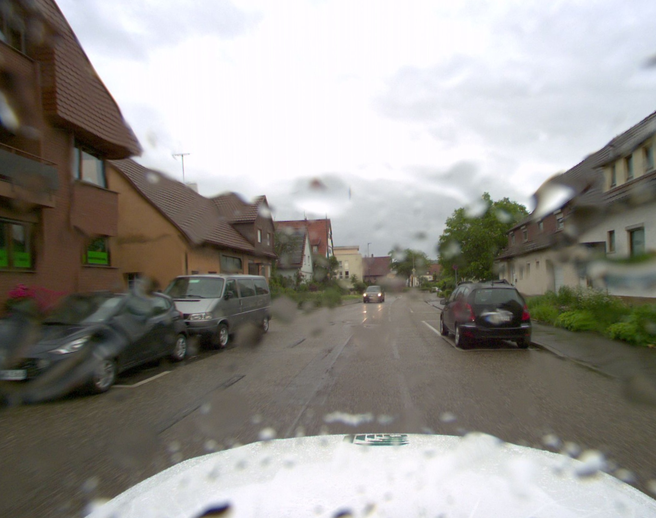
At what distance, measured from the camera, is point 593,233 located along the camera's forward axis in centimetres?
1510

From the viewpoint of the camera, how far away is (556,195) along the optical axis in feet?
87.2

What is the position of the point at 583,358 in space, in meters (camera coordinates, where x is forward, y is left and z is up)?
(7.35, -5.16, -1.98)

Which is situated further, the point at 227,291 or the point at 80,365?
the point at 227,291

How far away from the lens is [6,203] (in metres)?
11.5

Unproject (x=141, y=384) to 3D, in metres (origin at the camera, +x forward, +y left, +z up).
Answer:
(6.57, 2.95, -2.00)

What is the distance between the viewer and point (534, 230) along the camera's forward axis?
2365cm

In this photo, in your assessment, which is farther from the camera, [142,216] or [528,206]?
[528,206]

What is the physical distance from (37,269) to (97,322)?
7.81 m

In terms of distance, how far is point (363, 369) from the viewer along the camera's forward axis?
23.1 ft

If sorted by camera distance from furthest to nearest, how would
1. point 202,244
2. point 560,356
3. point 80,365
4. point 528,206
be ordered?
point 528,206
point 202,244
point 560,356
point 80,365

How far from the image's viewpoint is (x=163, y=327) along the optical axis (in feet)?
25.6

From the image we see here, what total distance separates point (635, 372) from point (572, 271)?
1276cm

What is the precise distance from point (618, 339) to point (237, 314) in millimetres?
9712

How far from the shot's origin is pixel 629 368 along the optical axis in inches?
247

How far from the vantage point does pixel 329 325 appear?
15.3m

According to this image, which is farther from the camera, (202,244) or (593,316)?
(202,244)

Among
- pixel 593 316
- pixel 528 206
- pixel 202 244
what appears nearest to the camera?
pixel 593 316

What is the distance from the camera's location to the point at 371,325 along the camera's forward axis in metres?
15.0

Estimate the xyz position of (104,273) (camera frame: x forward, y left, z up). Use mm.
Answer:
(14824, 7728, -556)

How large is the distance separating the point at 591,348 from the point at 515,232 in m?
21.5

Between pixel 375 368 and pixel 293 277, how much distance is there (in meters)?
38.8

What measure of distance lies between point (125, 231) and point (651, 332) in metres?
21.3
